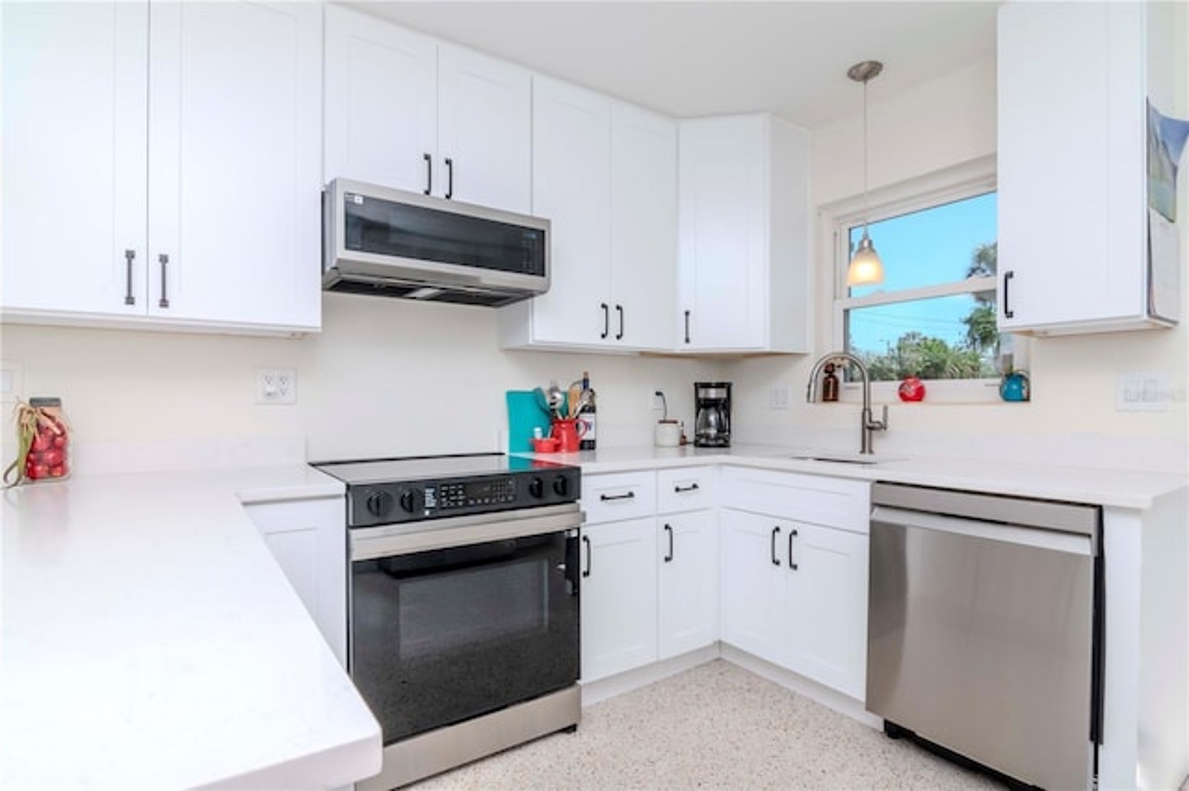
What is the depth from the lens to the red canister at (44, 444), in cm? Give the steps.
Edges: (41, 398), (46, 480)
True size parallel to the image plane ≈ 23.4 cm
Size in the image = √((46 − 41)² + (480 − 398)²) = 82 px
Focal length ≈ 620 px
Depth = focal length × true size ÷ size in the image = 620 × 23.4 ÷ 82 = 176.9 cm
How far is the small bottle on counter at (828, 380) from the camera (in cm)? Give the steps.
Edges: (831, 363), (829, 402)
True size parallel to the image plane ≈ 19.3 cm
Size in the image = √((831 − 829)² + (402 − 363)²) = 39 px
Depth = focal length × true size ÷ size in the image = 620 × 19.3 ÷ 39 = 306.8 cm
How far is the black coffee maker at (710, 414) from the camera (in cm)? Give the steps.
Edges: (713, 381), (712, 447)
True size parallel to the image plane ≈ 34.0 cm
Size in the image = √((713 − 712)² + (447 − 381)²) = 66 px
Depth = focal length × true size ÷ size in the image = 620 × 34.0 ÷ 66 = 319.4 cm
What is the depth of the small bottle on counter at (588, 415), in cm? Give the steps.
Edges: (587, 372), (586, 450)
True size parallel to the image plane ≈ 35.7 cm
Size in the image = √((587 − 586)² + (450 − 372)²) = 78 px
Depth = focal length × true size ÷ size in the image = 620 × 35.7 ÷ 78 = 283.8 cm
